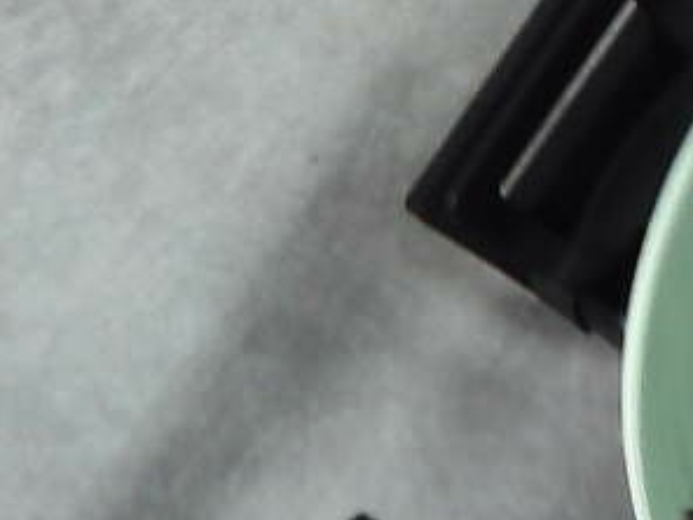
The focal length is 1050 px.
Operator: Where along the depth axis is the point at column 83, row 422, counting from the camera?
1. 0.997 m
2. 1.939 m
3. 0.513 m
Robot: 3.
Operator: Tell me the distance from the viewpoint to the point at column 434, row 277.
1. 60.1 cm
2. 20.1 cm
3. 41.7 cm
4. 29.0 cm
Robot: 3.
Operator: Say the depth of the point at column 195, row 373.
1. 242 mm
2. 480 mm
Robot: 2.
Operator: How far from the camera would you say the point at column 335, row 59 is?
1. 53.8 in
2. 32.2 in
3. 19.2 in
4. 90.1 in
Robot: 3.
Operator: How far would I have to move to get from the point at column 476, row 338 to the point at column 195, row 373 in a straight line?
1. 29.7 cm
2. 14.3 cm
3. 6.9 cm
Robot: 2.
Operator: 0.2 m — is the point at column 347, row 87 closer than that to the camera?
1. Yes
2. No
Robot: 2.
